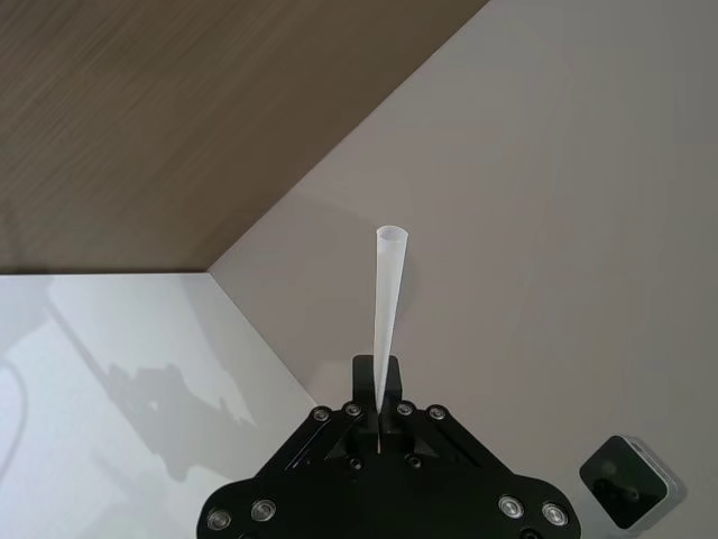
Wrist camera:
### When you look at this picture and think about how far things are from the camera, which would you say is nearer, the point at 180,37 or the point at 347,138?
point at 180,37

### Compare the depth of the point at 469,257 and the point at 45,158; which is closer to the camera?
point at 45,158

### Distance from the point at 616,505 to the point at 242,179 (cm)? A rough figure will do. Just the number.
48

### Depth of the point at 637,164 from the viewer (cm)? A rough figure will do. Just the number.
50

### Which object lies further away from the lens, the point at 616,505 or the point at 242,179?
point at 242,179

